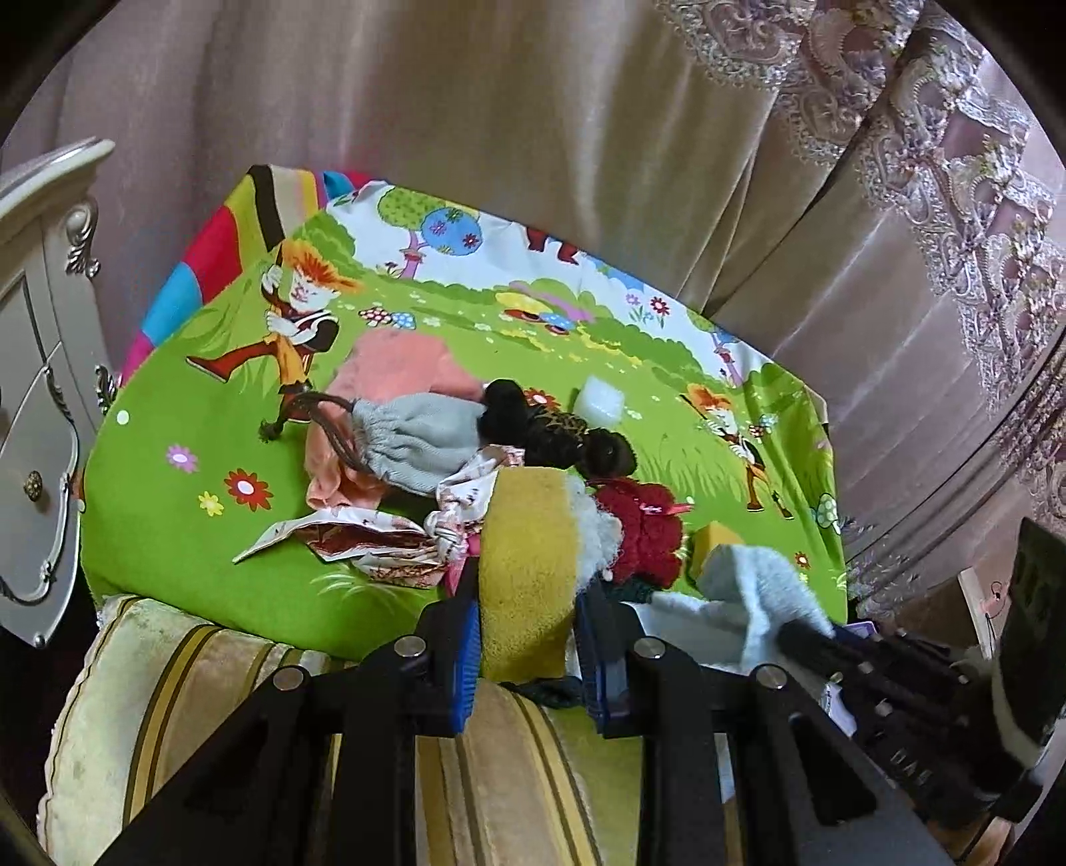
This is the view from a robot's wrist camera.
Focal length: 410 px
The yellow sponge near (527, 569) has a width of 2.3 cm.
